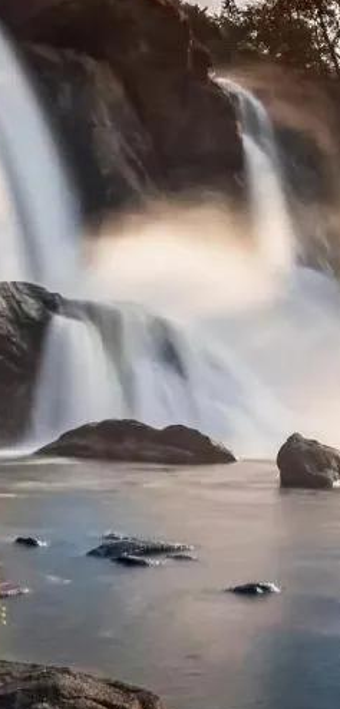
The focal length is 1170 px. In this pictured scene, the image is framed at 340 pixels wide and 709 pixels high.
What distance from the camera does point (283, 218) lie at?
61.9 m

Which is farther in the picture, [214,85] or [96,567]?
[214,85]

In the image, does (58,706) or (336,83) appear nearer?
(58,706)

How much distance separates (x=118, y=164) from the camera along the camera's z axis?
183 ft

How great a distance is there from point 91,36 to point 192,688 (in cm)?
5108

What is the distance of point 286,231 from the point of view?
6187 cm

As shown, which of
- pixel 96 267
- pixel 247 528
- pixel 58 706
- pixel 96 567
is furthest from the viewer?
pixel 96 267

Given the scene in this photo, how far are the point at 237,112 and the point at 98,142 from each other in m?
9.96

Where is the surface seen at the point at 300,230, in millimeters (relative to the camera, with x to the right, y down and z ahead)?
(7004, -6654, 62884)

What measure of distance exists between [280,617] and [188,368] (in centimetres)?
2788

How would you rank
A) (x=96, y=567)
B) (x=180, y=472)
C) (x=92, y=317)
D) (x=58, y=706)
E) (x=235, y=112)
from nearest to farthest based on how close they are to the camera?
(x=58, y=706)
(x=96, y=567)
(x=180, y=472)
(x=92, y=317)
(x=235, y=112)

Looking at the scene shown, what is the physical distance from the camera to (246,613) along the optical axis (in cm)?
1310

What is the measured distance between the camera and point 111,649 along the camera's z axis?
11373 millimetres

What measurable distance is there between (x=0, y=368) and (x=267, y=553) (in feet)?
69.8

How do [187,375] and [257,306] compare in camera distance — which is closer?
[187,375]

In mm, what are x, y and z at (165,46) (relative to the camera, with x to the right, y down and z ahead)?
(-202, -15662, 58884)

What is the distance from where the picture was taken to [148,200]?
56491 mm

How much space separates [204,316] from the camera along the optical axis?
51.2 meters

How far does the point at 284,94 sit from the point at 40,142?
2062cm

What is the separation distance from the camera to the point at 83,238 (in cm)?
5235

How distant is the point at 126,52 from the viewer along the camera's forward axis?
58.4 m

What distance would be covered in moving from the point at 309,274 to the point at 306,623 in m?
48.2

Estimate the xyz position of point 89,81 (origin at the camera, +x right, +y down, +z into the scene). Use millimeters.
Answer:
(-3930, -13391, 56722)
